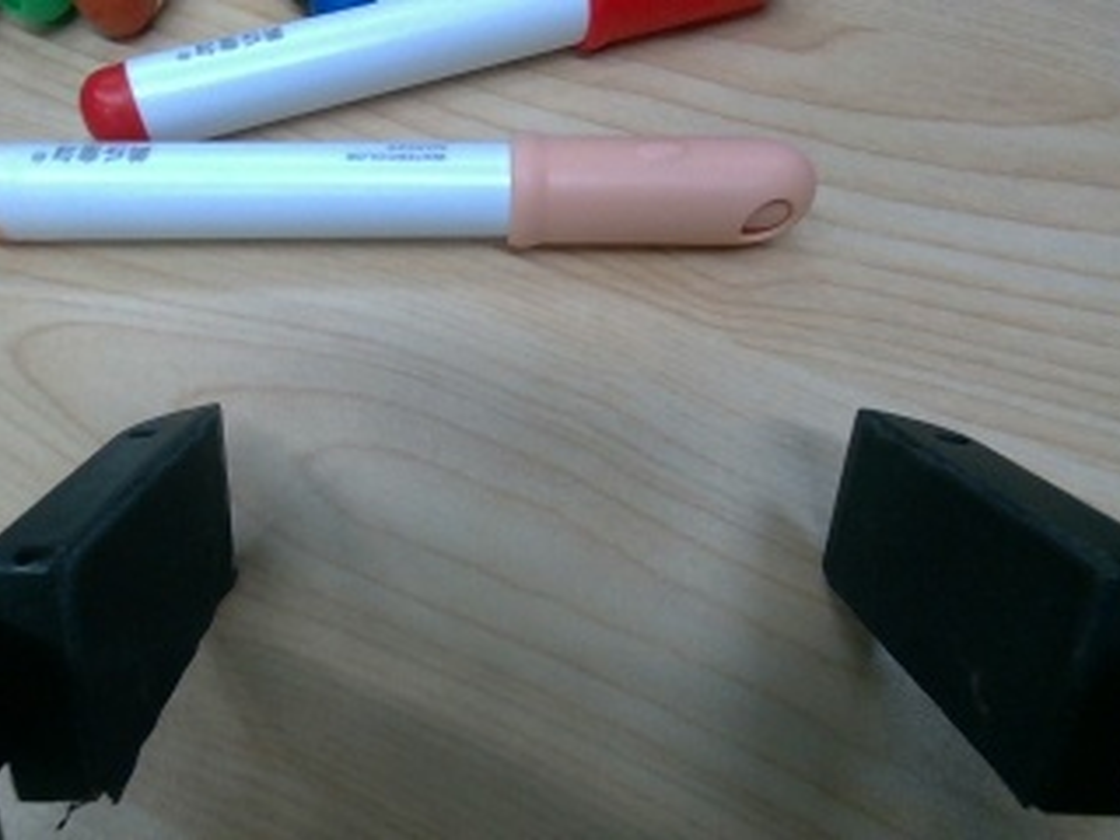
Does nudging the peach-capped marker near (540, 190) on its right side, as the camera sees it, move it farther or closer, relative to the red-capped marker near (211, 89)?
Closer.
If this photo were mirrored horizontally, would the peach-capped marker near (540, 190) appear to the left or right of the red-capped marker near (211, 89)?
Left.
